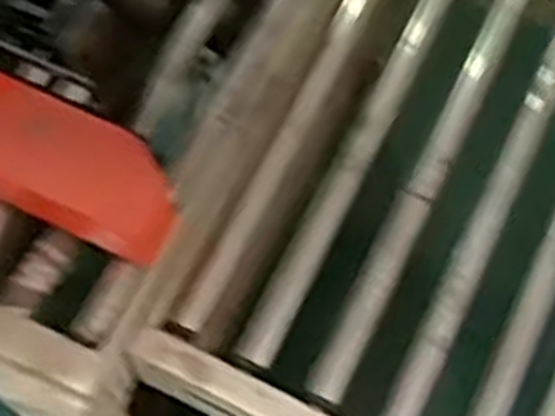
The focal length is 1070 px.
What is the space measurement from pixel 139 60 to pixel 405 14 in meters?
0.294

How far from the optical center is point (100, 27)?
1.156 meters

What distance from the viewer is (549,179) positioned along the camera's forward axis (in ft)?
3.777

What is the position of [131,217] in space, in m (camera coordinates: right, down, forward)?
(-0.128, 0.009, 0.954)

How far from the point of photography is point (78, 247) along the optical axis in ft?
3.345

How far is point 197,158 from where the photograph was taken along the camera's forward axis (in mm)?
1053

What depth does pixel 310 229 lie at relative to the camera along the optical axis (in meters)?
1.058

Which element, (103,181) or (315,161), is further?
(315,161)

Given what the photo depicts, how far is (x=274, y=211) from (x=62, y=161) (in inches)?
8.22

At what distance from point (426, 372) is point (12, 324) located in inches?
15.01

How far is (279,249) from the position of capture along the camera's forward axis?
3.399ft

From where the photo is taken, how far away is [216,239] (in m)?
1.012

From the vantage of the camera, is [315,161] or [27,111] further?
[315,161]

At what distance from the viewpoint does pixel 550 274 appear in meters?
1.030

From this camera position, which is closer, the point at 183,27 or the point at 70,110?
the point at 70,110

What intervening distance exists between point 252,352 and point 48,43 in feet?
1.287

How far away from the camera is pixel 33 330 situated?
0.992 m

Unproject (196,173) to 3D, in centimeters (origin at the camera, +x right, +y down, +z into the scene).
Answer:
(-7.8, -3.3, 103.7)

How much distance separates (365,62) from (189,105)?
1.159ft

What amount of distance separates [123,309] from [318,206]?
214 mm

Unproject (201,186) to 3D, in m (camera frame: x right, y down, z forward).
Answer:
(-0.072, -0.021, 1.029)
